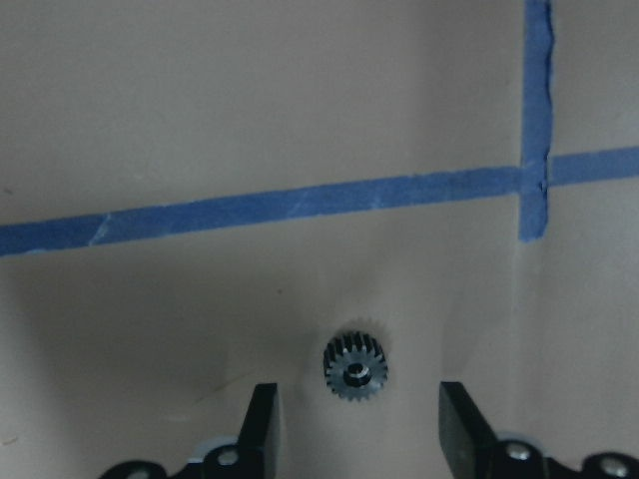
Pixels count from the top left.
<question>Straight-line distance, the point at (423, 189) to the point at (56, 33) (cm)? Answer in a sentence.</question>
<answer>Going straight from the point at (423, 189) to the point at (56, 33) covers 11.6 cm.</answer>
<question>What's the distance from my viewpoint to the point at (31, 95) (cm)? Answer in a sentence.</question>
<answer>From the look of it, the point at (31, 95) is 13.3 cm from the camera.</answer>
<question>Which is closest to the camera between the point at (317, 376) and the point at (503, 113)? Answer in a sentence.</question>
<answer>Comparing the point at (317, 376) with the point at (503, 113), the nearer to the camera is the point at (503, 113).</answer>
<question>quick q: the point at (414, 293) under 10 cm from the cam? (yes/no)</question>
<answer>No.</answer>
